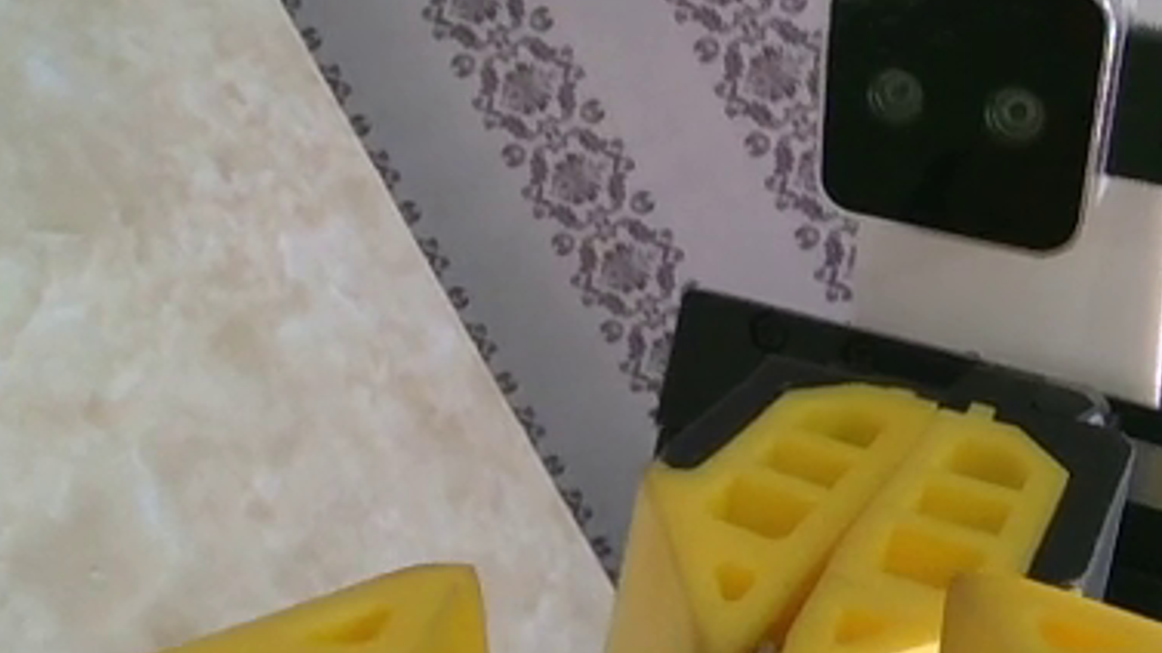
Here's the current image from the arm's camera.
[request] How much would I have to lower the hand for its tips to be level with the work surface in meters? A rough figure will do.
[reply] 0.30 m.
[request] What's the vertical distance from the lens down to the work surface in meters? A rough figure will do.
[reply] 0.34 m.
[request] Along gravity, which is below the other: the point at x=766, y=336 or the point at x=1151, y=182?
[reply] The point at x=766, y=336.
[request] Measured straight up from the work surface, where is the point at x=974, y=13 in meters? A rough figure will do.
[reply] 0.33 m.
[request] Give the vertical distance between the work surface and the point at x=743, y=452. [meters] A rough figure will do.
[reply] 0.29 m.
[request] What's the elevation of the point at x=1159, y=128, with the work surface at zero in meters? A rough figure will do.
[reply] 0.35 m.
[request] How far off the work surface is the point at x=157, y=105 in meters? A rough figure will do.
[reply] 0.00 m.
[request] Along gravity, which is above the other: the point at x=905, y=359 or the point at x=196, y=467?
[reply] The point at x=905, y=359.
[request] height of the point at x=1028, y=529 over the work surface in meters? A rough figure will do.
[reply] 0.32 m.
